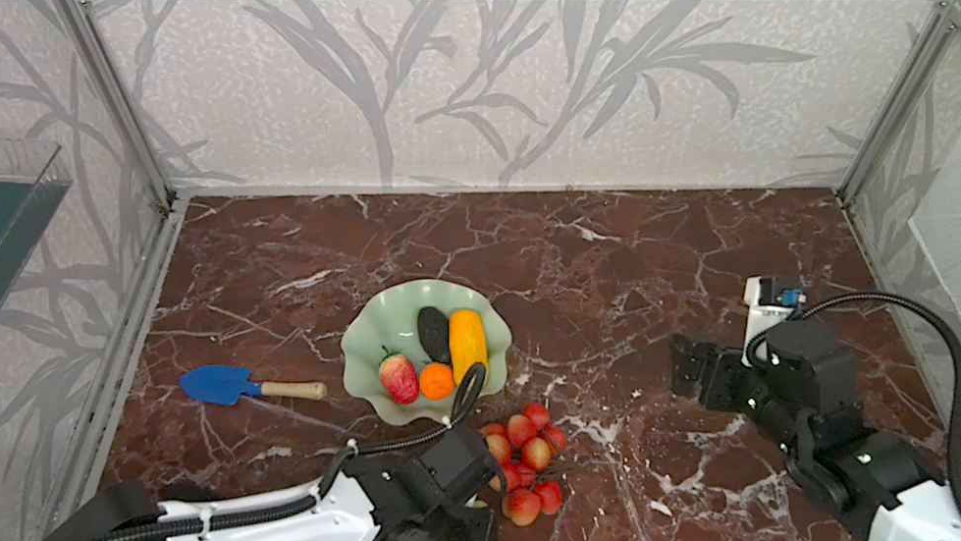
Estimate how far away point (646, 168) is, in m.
1.254
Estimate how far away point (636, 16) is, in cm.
103.4
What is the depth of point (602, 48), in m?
1.076
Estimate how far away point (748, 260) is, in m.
1.154
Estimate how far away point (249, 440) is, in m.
0.954
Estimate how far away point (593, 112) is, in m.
1.166
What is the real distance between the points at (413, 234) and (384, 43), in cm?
30.6
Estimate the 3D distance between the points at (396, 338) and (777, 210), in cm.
68.1
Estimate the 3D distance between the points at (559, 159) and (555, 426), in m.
0.483
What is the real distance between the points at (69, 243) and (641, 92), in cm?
87.4
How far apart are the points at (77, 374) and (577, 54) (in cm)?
87.0
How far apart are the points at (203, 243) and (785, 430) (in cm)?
90.9
